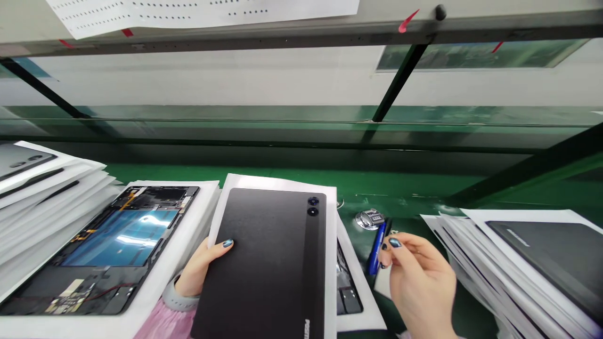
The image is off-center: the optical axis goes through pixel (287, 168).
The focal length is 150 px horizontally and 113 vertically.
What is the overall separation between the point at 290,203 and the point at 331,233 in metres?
0.09

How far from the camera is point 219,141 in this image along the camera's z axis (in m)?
0.70

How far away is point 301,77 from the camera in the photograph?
1.76 meters

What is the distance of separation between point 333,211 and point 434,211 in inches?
13.11

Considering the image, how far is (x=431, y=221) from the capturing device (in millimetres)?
335

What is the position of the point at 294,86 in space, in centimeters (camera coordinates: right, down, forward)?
(9.3, -140.7, 188.5)

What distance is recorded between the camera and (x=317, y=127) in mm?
870

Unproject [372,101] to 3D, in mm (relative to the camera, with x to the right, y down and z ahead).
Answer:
(1084, -1115, 1850)

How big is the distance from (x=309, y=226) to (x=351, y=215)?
222 mm

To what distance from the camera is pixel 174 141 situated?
73.4cm

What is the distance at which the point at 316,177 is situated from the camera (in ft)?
1.60

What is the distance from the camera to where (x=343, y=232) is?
297 millimetres

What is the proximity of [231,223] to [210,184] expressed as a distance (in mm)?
158

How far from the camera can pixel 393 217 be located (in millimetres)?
368

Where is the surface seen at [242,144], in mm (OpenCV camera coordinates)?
(-206, -149, 682)

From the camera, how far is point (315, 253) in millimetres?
191
